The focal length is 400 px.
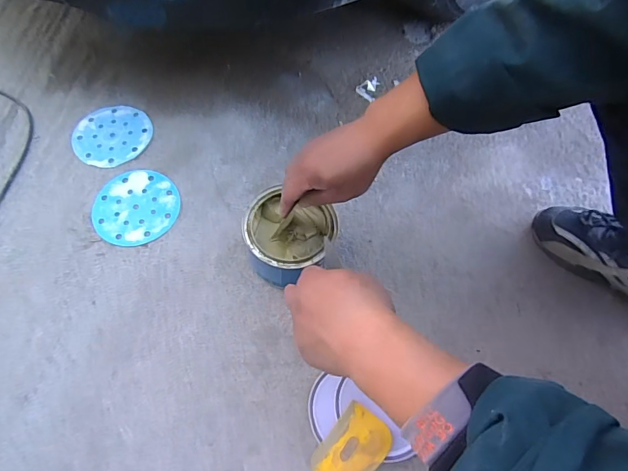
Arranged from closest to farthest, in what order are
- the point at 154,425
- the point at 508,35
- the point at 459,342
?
1. the point at 508,35
2. the point at 154,425
3. the point at 459,342

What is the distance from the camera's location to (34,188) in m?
0.677

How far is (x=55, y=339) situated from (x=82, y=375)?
0.227 feet

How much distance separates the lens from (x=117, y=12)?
24.49 inches

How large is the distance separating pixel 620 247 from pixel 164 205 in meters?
0.691

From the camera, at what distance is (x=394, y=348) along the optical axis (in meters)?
0.287

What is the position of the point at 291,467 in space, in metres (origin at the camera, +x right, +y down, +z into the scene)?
(-0.030, 0.297, 0.518)

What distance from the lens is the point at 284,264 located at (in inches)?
21.62

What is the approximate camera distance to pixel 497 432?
0.227 metres

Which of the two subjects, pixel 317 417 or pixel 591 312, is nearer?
pixel 317 417

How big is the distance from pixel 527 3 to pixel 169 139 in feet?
1.975

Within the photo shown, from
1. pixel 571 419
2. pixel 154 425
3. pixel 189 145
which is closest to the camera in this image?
pixel 571 419

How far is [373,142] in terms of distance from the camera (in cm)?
42.6

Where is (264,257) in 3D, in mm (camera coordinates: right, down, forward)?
(-70, 30, 549)

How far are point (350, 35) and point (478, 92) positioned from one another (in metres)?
0.606

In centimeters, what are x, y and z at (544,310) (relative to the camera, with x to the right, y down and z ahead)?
(33.8, 11.0, 62.3)

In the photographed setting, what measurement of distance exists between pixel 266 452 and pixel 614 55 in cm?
54.8

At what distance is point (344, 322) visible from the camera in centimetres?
31.4

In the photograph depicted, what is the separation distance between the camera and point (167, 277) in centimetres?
61.5

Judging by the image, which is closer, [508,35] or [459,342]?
[508,35]

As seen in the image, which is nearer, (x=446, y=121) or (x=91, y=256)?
(x=446, y=121)

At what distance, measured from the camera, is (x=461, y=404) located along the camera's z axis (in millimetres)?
254

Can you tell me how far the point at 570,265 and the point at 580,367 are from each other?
0.151 m
